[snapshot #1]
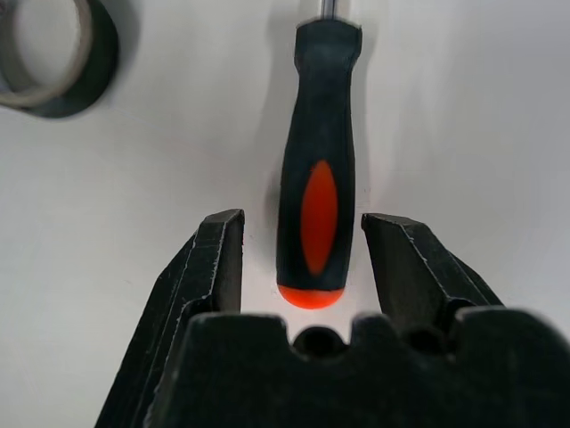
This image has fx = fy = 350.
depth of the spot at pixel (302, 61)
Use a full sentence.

The scene depth at the spot at pixel (302, 61) is 11.1 centimetres.

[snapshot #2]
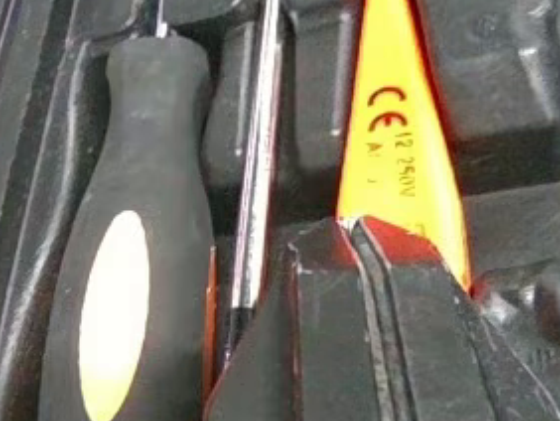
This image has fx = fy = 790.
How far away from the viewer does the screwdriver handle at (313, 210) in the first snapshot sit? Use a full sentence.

The estimated depth of the screwdriver handle at (313, 210) in the first snapshot from the camera is 10.9 centimetres.

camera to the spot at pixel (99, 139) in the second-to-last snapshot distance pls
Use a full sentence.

Relative to the camera, the spot at pixel (99, 139) in the second-to-last snapshot sits at a depth of 12.3 centimetres.

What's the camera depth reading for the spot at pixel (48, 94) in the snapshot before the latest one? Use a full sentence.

Seen from the camera, the spot at pixel (48, 94) in the snapshot before the latest one lies at a depth of 11.0 centimetres.

